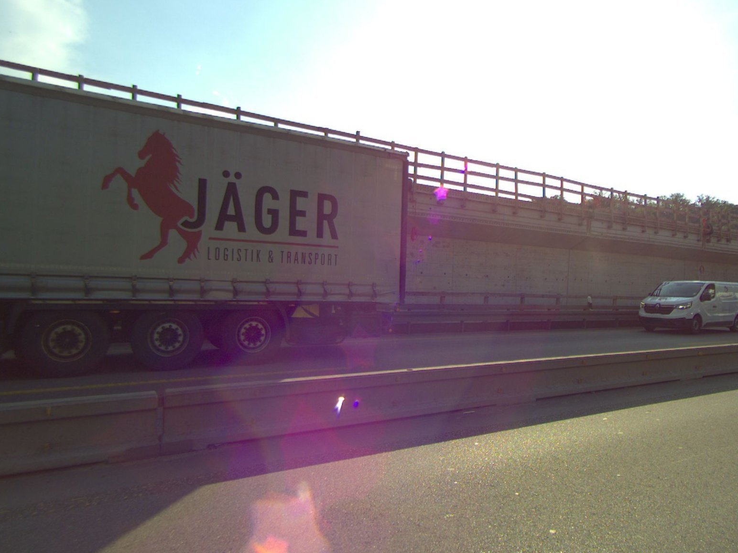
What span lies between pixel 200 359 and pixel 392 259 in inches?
154

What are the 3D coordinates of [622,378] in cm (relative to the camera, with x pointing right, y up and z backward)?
(378, -147, -676)

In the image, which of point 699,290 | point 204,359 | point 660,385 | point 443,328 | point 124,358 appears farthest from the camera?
point 699,290

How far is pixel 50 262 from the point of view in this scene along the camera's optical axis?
7007 mm

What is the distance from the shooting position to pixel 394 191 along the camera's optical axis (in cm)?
942

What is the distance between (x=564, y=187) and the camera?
20.6 meters

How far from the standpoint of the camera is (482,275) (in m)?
19.9

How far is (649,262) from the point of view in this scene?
25.2 metres

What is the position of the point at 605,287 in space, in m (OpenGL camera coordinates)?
(12.25, -0.54, -23.53)

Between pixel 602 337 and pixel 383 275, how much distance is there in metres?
7.37

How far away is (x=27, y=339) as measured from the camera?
721 cm

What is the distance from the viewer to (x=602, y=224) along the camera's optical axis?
22.0 m

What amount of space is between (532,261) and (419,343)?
40.1ft

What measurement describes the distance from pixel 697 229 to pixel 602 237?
7.86m

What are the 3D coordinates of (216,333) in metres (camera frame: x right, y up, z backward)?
(-3.12, -1.13, -9.98)

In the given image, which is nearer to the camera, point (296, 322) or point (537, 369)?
point (537, 369)

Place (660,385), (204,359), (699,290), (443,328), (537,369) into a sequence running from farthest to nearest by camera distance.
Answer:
(699,290)
(443,328)
(204,359)
(660,385)
(537,369)

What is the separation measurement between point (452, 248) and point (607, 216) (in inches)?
339

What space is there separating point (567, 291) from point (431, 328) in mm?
8409

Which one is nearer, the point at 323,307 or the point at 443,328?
the point at 323,307

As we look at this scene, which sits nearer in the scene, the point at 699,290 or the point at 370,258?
the point at 370,258

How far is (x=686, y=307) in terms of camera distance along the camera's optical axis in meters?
15.9

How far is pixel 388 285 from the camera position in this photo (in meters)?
9.36
